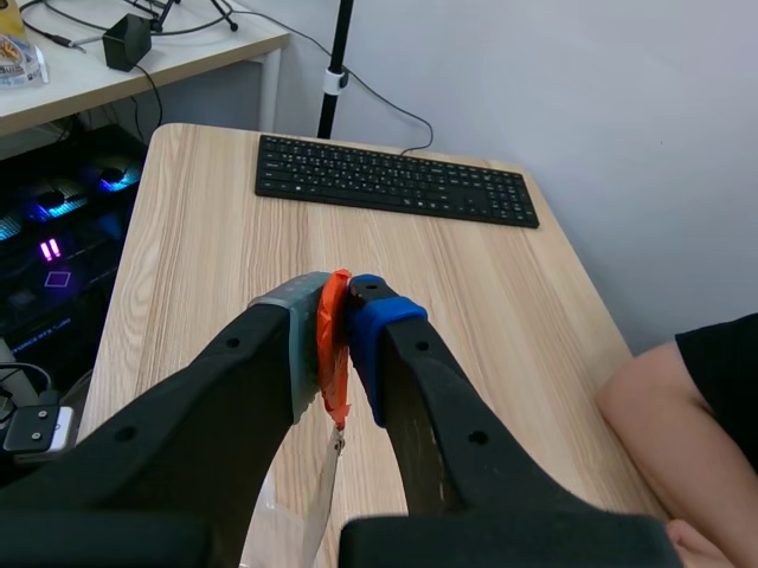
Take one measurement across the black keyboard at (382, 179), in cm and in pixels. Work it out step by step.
Real size ≈ 40.5 cm
Endpoints: (257, 164), (529, 197)
Size in the image = √((529 - 257)² + (197 - 164)²) = 274 px
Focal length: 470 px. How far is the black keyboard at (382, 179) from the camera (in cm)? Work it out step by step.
Depth = focal length · real size / size in the image = 470 · 40.5 / 274 = 69.5 cm
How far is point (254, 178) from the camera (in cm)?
61.4
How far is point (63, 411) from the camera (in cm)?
38.0
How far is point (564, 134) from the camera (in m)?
0.727
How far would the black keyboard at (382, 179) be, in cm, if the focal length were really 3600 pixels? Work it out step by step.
Depth = focal length · real size / size in the image = 3600 · 40.5 / 274 = 532.1 cm
